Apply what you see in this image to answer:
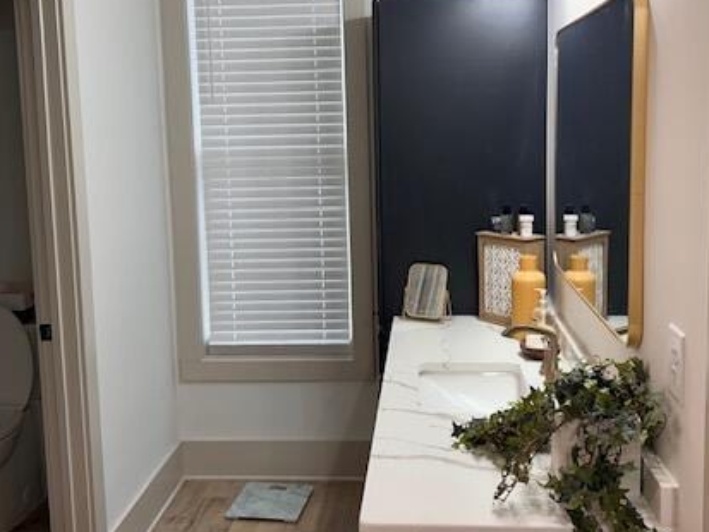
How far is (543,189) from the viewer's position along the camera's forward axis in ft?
8.71

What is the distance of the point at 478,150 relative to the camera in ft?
8.63

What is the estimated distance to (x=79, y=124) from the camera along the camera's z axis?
7.53ft

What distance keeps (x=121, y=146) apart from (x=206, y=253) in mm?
713

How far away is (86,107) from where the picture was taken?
2360 mm

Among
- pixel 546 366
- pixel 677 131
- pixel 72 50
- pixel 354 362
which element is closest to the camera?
pixel 677 131

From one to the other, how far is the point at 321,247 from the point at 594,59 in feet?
5.30

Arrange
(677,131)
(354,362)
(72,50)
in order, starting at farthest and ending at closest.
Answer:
(354,362), (72,50), (677,131)

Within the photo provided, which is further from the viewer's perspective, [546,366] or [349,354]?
[349,354]

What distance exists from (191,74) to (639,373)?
224 cm

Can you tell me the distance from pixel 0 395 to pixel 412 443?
6.55ft

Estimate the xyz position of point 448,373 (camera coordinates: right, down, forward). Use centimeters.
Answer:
(28, 32, 225)

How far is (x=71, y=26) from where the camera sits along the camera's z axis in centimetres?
223

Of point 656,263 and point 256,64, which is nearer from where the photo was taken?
point 656,263

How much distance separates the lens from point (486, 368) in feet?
7.38

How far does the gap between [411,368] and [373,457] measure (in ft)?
1.97

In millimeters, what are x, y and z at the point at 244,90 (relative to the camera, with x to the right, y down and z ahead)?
(-458, -735, 3069)

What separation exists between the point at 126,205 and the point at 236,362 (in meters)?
0.89

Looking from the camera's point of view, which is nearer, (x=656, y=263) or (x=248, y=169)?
(x=656, y=263)

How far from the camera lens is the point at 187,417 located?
3323mm

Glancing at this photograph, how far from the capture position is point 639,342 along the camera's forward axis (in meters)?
1.53

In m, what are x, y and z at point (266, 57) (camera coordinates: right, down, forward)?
(-0.36, -0.86, 3.03)

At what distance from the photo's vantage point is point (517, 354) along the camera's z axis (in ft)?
7.68
